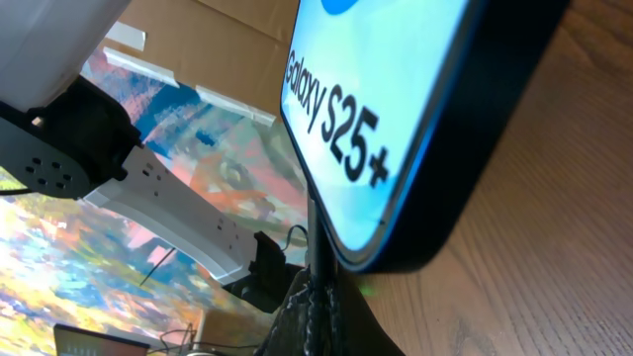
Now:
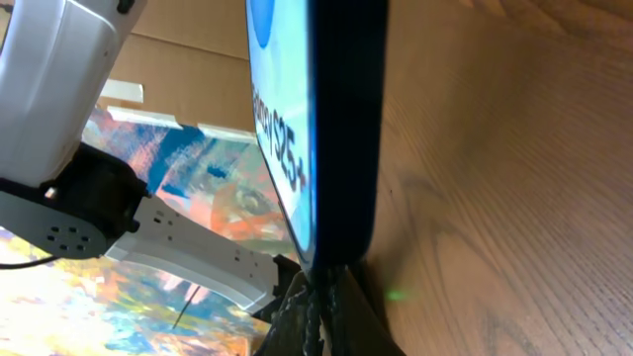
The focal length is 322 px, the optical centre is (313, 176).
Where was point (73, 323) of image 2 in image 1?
[24, 265]
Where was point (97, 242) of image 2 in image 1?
[79, 183]
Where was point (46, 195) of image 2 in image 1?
[33, 122]
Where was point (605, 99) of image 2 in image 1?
[621, 137]
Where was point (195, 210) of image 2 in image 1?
[176, 172]
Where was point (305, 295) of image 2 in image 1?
on the gripper
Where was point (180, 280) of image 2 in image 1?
[149, 239]
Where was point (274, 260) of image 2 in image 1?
[255, 236]
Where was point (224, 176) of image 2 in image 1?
[211, 144]
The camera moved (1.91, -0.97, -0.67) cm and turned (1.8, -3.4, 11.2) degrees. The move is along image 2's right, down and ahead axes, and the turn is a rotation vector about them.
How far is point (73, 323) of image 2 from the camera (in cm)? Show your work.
Same point in image 1: (24, 265)
Lens distortion: small
Without the rotation = (24, 265) rotated by (-1.8, 3.4, -11.2) degrees = (76, 322)
Parallax in x = 76 - 73 = 3 px, too small to triangulate
Estimated depth ≈ 133.1 cm
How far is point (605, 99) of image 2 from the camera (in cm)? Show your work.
Same point in image 1: (621, 137)
Lens distortion: small
Without the rotation = (621, 137) rotated by (-1.8, 3.4, -11.2) degrees = (644, 81)
Parallax in x = 644 - 605 = 39 px
Pixels from centre = 644 - 313 = 331 px
Depth = (focal length × move right - pixels from centre × move ahead) / parallax = (322 × 1.91 - 331 × (-0.67)) / 39 = (615.02 - (-221.77)) / 39 = 836.79 / 39 = 21.5 cm
